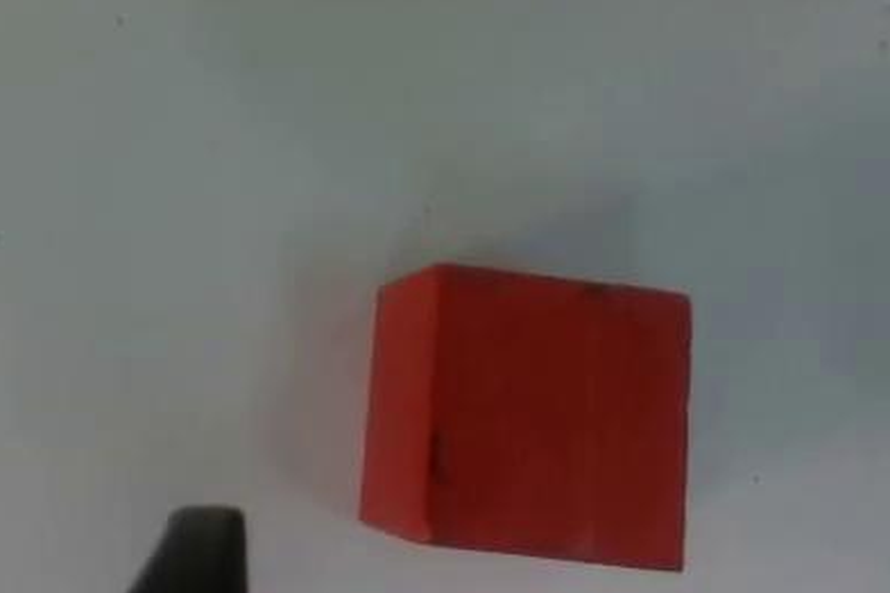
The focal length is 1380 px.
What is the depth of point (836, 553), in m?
0.297
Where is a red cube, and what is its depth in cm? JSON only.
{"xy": [531, 397], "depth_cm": 24.3}
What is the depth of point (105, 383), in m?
0.281
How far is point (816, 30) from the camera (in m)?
0.317
